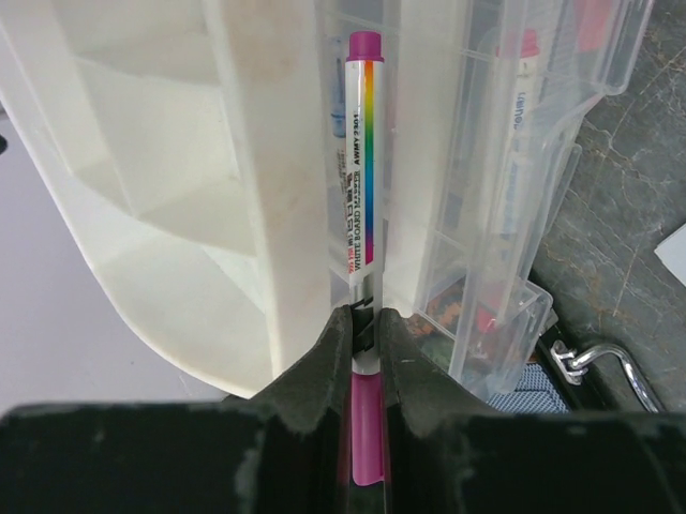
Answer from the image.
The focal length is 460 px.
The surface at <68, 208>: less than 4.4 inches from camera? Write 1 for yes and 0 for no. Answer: 0
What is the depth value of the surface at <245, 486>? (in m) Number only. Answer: 0.031
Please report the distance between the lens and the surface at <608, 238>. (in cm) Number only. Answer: 29.5
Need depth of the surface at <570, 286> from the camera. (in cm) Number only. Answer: 33.6
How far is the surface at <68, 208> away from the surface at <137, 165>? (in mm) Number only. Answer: 124
